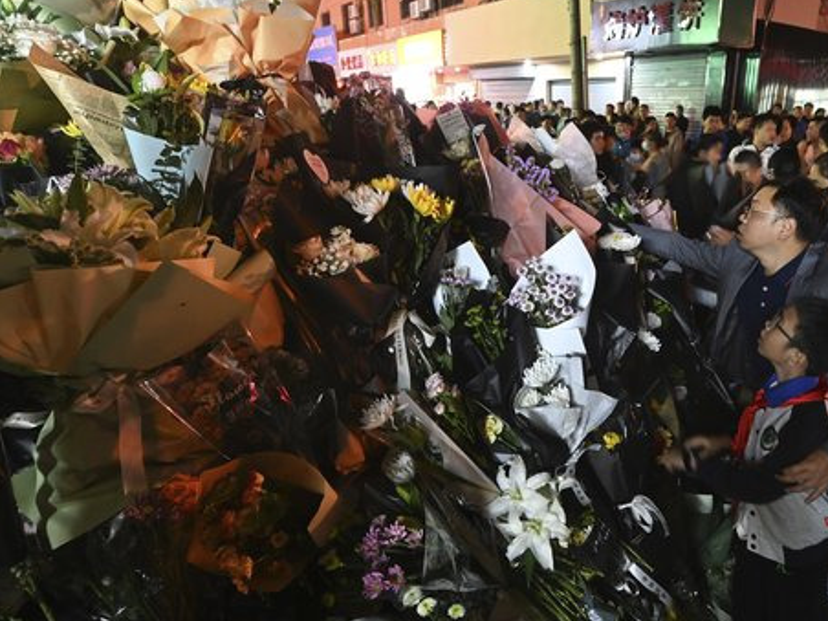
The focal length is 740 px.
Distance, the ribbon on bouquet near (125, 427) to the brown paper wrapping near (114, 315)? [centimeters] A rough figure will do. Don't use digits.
twenty centimetres
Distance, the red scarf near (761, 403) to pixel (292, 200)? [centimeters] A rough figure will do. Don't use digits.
one hundred forty-eight centimetres
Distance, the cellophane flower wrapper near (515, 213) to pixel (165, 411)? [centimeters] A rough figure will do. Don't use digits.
ninety-four centimetres
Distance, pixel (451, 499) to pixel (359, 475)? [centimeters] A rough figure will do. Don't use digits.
twenty centimetres
